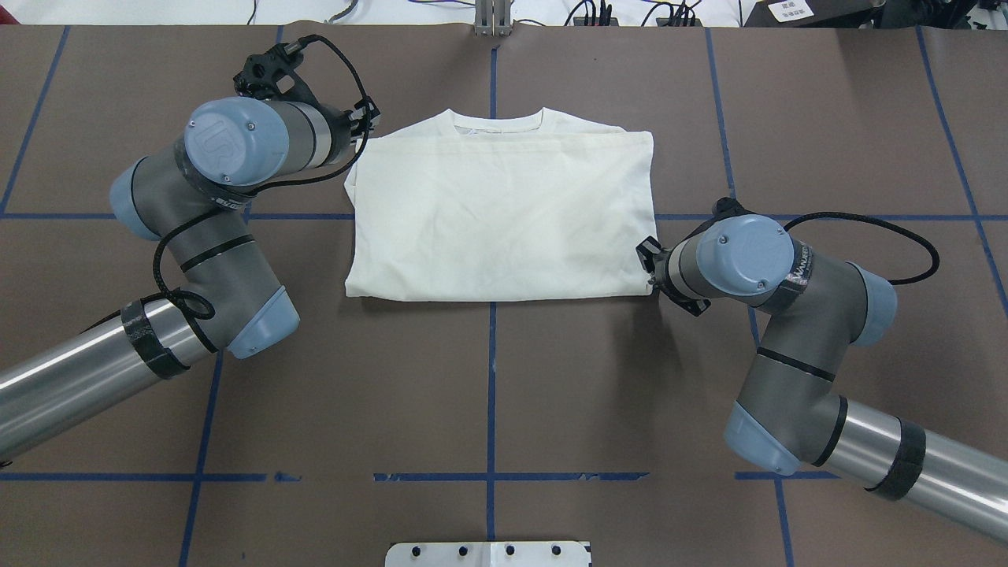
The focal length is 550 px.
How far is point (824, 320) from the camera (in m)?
0.528
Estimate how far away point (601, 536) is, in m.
0.734
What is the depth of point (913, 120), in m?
0.979
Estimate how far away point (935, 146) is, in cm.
96.3
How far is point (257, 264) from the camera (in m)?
0.561
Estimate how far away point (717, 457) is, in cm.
77.0
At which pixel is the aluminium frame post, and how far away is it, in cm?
(492, 17), 99.3 cm
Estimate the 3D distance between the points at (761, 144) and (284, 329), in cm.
82.4
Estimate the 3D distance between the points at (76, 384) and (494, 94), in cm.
74.6
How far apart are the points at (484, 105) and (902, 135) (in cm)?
73.9
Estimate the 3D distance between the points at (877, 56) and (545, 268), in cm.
76.9
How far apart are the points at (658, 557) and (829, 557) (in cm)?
22.8
